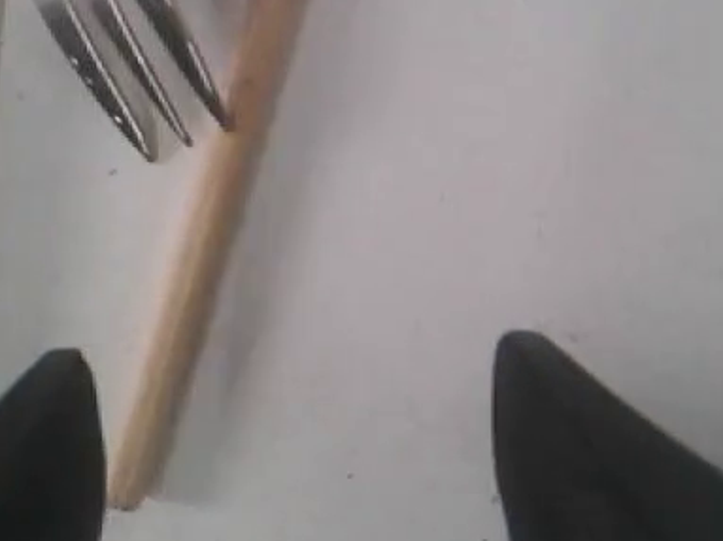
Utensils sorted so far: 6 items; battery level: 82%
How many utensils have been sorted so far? 6 items have been sorted so far.
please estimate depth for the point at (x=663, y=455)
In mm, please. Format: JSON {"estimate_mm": 89}
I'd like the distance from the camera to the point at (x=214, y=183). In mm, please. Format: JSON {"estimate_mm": 164}
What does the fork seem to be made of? Shiny metal
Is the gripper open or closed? The gripper is open.
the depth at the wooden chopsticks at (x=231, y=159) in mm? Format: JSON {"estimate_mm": 164}
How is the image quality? Soft, slightly blurry and a bit dim
